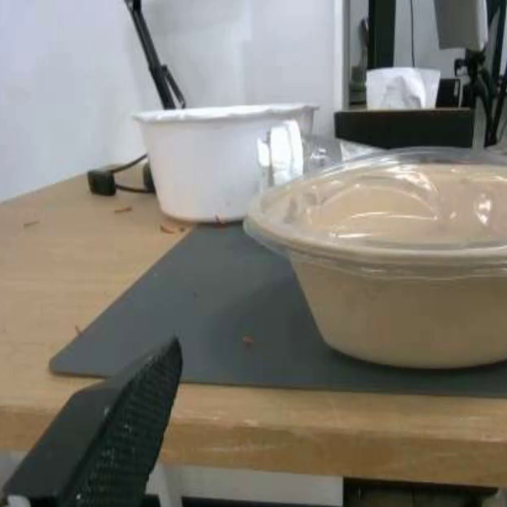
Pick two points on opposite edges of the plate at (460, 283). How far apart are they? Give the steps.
Physical span ≈ 13.2 cm
Edges: (460, 149), (460, 367)
Span in the image = 367 − 149 = 218 px
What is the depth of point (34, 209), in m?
0.546
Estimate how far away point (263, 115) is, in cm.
41.0
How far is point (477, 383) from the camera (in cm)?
21.0
